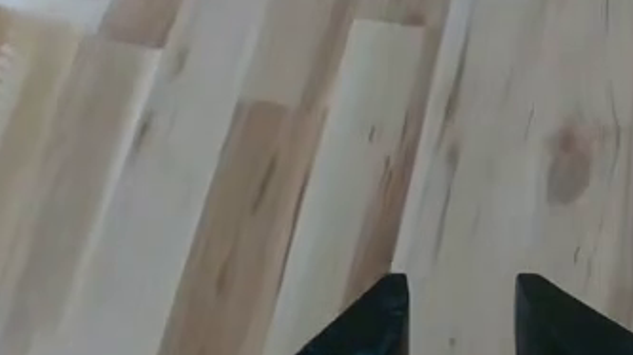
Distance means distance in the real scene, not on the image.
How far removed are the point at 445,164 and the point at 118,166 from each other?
0.15 metres

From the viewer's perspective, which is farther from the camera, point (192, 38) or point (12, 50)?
point (12, 50)

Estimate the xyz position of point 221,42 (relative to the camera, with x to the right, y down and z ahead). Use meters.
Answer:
(-0.044, -0.065, 0.309)

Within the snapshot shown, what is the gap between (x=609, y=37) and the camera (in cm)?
26.4

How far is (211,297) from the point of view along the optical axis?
269 mm

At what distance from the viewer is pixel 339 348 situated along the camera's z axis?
0.07 m

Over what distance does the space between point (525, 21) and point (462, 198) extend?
0.09 m

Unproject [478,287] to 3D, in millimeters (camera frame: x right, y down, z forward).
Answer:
(66, 45, 243)

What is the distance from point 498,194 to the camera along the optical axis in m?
0.25

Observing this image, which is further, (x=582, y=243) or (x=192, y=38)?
(x=192, y=38)

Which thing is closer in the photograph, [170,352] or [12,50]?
[170,352]

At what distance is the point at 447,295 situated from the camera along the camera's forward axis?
0.24m

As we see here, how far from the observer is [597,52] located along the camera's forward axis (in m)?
0.26

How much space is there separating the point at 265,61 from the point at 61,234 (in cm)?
12.1

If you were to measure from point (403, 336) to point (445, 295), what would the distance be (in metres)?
0.17

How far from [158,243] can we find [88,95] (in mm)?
86

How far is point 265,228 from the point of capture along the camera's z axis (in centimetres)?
27.3

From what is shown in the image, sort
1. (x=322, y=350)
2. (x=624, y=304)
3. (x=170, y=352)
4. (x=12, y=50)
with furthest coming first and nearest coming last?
(x=12, y=50)
(x=170, y=352)
(x=624, y=304)
(x=322, y=350)

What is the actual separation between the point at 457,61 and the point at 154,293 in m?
0.17

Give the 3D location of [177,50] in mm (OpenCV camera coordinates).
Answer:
(-66, -61, 313)

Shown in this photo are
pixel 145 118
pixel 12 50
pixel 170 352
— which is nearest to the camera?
pixel 170 352

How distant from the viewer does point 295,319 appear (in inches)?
10.13

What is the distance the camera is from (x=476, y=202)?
0.835 feet
